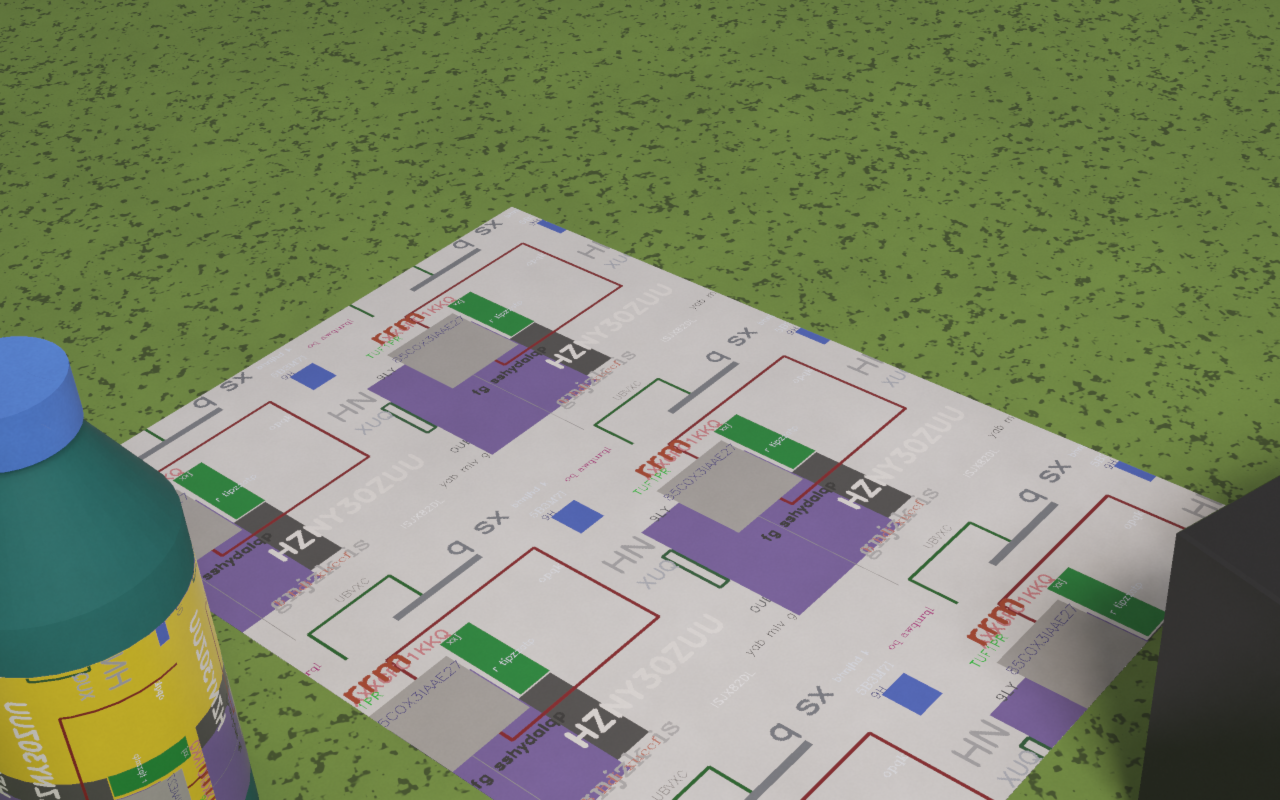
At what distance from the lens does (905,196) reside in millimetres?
694

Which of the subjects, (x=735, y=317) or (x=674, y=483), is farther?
(x=735, y=317)

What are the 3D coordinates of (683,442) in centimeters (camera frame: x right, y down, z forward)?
(1.3, 1.3, 58.4)

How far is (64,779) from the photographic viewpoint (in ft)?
1.37

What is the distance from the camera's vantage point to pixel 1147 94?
0.74 metres

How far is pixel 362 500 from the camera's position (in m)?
0.57

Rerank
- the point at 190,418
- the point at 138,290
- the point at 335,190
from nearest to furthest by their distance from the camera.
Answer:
1. the point at 190,418
2. the point at 138,290
3. the point at 335,190

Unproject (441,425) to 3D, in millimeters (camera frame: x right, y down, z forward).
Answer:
(-63, 8, 599)

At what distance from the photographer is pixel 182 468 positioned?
0.59m

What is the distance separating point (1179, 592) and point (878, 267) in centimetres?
26.7

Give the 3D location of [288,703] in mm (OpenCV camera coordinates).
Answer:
(-94, 81, 504)

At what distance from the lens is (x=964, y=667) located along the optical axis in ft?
1.64

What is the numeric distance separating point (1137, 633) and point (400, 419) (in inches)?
9.32

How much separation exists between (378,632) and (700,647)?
0.09m

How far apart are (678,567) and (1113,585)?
0.395ft

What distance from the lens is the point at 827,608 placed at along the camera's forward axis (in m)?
0.52

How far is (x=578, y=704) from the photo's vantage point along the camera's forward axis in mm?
497

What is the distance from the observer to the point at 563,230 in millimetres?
689

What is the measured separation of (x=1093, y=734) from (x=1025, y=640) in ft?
0.12

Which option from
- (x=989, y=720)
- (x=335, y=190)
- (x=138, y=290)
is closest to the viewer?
(x=989, y=720)

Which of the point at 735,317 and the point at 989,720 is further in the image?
the point at 735,317

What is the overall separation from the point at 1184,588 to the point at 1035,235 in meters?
0.28
